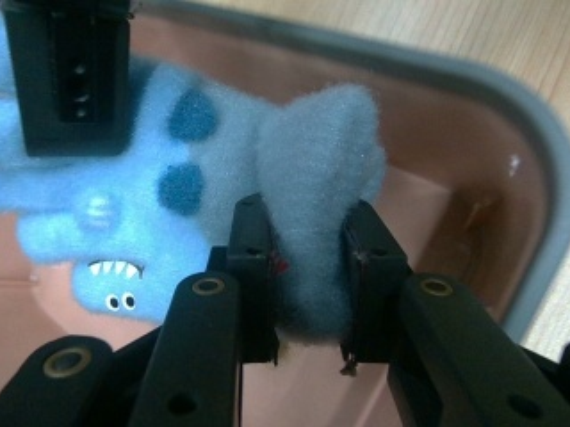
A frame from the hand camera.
Query: Give me the range from the camera to the surface at column 143, row 150. Give it in metres. Number only.
Result: 0.110
Query: Give me the range from the camera to the surface at column 105, row 66. Give it in metres. Number only.
Result: 0.085
Query: Give me the range from the camera to the surface at column 193, row 326. Give it in metres. Number only.
Result: 0.059
